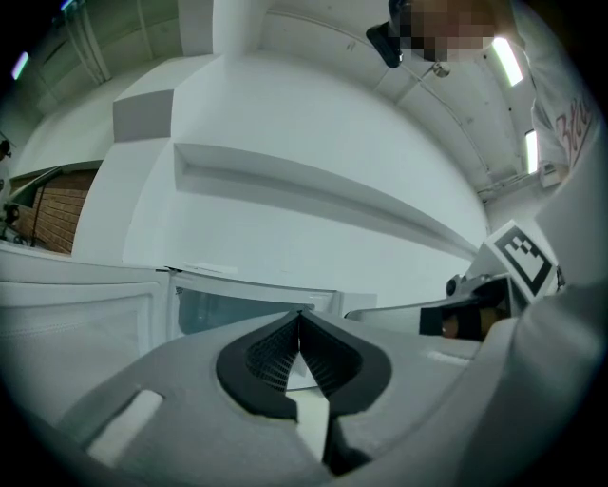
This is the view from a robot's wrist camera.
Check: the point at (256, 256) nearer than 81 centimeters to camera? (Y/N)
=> Y
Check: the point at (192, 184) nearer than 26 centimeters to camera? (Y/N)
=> N
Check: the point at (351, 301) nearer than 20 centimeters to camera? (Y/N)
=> N
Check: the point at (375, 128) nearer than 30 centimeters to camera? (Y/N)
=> N
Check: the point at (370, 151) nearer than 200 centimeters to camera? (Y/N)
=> Y
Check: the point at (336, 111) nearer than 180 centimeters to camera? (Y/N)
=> Y
